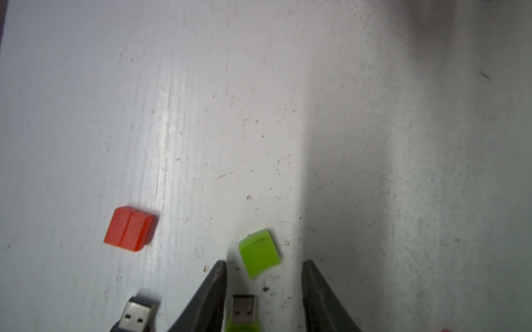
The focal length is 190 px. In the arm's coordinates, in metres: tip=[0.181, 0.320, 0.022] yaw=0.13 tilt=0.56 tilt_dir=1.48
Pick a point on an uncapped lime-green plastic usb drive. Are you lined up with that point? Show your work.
Uncapped lime-green plastic usb drive: pixel (244, 311)
Where the gripper would land: (264, 267)
Error right in the image ~ -0.010 m
Error up in the image ~ -0.022 m
Image right, in the arm's axes = (cos(yaw), sin(yaw)) = (cos(0.13), sin(0.13)) = (0.992, 0.130)
Image up, in the arm's axes = (-sin(yaw), cos(yaw)) = (-0.130, 0.992)
Move = error right * image right + error up * image up = -0.010 * (0.992, 0.130) + (-0.022) * (-0.130, 0.992) = (-0.007, -0.023) m
New position = tip + move = (0.181, 0.320) + (-0.007, -0.023) = (0.174, 0.297) m
Distance to move = sqrt((-0.007)**2 + (-0.023)**2) = 0.024 m
Lined up (within 0.02 m)? 0.024 >= 0.02, so no
